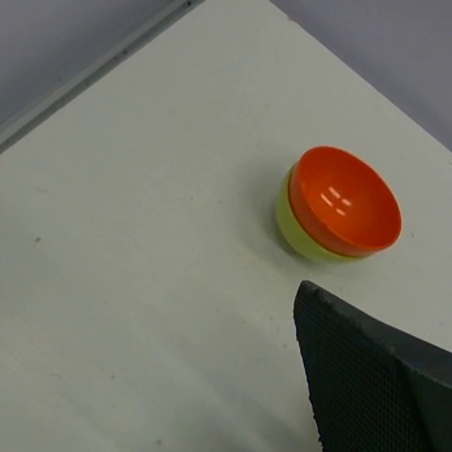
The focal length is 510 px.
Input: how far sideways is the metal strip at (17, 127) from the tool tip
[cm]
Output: left by 13.0 centimetres
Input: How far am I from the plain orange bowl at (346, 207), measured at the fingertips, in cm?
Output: 39.6 centimetres
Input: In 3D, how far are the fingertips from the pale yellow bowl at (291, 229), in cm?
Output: 33.9 centimetres
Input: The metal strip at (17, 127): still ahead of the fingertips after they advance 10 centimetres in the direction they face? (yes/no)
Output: yes
